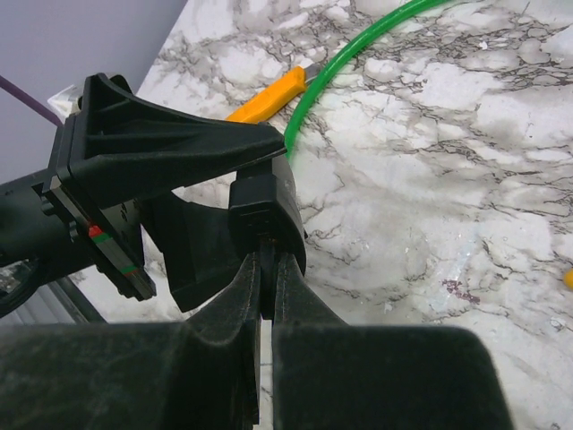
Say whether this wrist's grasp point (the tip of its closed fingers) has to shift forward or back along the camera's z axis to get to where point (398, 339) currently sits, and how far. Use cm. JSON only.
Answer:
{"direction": "back", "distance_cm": 11.5}

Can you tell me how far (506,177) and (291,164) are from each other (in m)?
0.18

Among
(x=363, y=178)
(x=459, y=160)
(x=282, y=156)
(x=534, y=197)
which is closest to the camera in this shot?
(x=282, y=156)

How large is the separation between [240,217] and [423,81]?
0.24 m

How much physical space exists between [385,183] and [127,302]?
31.7cm

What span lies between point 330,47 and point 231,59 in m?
0.14

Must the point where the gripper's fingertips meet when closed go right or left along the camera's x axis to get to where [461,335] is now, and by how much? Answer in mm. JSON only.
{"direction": "right", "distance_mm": 23}

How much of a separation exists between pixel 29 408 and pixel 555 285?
261 millimetres

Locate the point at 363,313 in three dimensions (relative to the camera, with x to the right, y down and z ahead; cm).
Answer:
(5.6, 7.3, 26.5)

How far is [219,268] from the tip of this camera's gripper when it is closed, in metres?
0.05

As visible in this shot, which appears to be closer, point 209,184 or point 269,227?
point 269,227

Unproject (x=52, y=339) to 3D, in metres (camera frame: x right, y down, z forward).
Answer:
(-0.024, 0.012, 0.035)

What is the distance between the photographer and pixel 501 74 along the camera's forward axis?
267mm

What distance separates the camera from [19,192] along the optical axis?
16.7 centimetres

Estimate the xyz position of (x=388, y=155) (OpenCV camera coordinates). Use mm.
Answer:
(83, -52, 295)

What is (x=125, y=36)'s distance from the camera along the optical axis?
1.803ft

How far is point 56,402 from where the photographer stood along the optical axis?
0.03 meters

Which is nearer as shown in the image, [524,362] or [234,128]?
[234,128]

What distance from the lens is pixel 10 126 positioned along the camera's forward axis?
18.96 inches

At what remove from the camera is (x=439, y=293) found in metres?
0.24

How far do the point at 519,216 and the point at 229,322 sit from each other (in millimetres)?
228

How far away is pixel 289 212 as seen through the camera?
0.466 feet

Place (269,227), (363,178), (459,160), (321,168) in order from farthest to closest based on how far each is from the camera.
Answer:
(321,168)
(363,178)
(459,160)
(269,227)

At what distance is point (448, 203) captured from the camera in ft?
0.85

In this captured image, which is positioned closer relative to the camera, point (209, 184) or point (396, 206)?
point (396, 206)

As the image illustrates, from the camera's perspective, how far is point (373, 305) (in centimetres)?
26.4

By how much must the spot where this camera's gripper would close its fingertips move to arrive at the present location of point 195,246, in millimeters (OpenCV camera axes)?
(-47, -3, 49)
